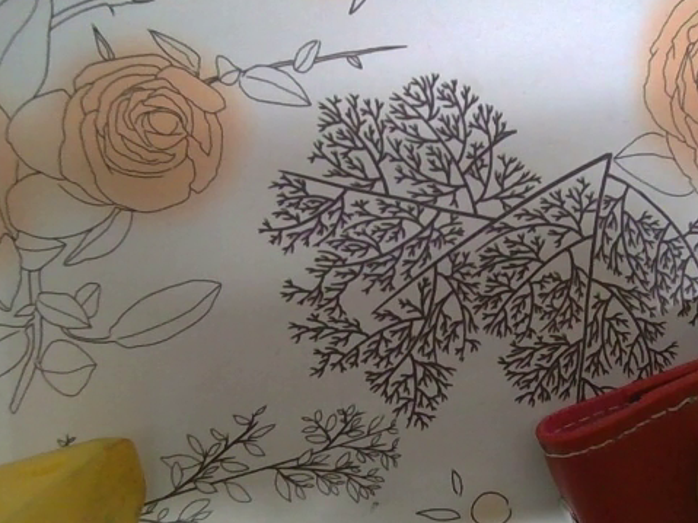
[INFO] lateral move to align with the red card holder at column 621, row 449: right: 3.2 cm
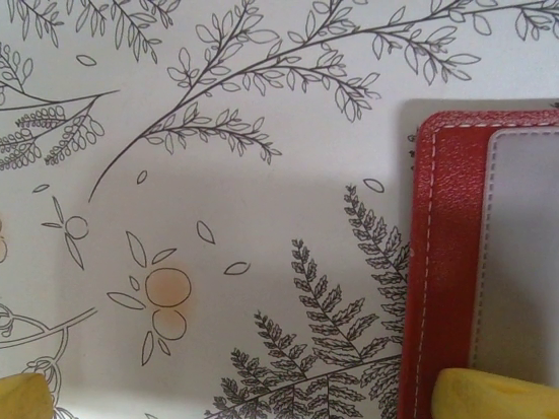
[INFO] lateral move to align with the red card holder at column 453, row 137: right: 4.6 cm
